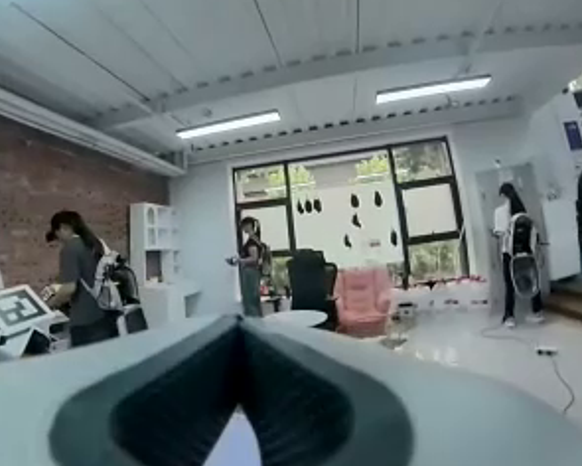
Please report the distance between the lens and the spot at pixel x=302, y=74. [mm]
The depth is 2571 millimeters.

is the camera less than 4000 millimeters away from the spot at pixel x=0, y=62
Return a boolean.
True

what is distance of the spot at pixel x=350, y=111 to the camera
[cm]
I'd estimate 390.6 centimeters.

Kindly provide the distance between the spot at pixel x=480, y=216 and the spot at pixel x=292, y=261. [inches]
Just about 113.1 inches.

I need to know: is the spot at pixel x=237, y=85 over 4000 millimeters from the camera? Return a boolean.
False

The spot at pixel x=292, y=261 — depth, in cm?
I'd say 325.0 centimeters.

